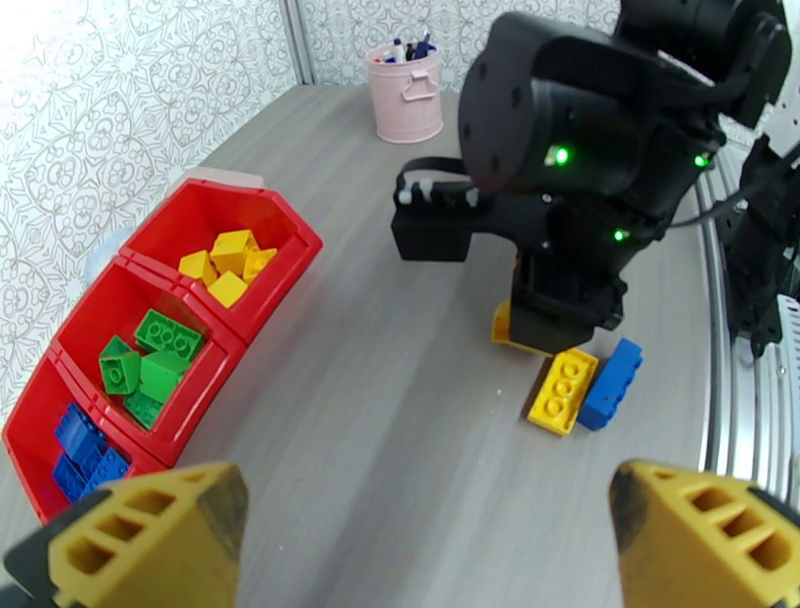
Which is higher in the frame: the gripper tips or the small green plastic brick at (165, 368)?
The small green plastic brick at (165, 368)
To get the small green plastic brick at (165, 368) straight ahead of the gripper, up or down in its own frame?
Down
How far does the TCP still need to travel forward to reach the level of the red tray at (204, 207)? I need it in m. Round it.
0.35 meters
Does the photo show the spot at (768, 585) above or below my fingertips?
Below
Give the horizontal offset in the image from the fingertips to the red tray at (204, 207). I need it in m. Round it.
Left 0.24 meters
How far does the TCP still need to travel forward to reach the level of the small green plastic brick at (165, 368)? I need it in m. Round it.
0.16 meters
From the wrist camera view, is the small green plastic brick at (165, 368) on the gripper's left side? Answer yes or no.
Yes
